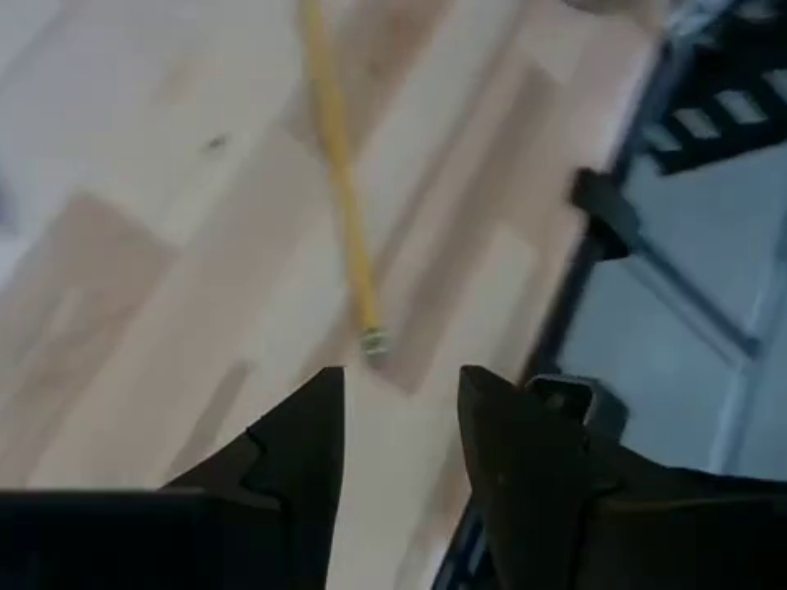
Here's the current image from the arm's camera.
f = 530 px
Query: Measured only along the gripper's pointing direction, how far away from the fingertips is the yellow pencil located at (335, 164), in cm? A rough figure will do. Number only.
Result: 17
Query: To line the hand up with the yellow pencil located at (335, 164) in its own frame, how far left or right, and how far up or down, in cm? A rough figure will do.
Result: left by 2, up by 3
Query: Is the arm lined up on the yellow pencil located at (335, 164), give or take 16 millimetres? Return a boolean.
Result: false
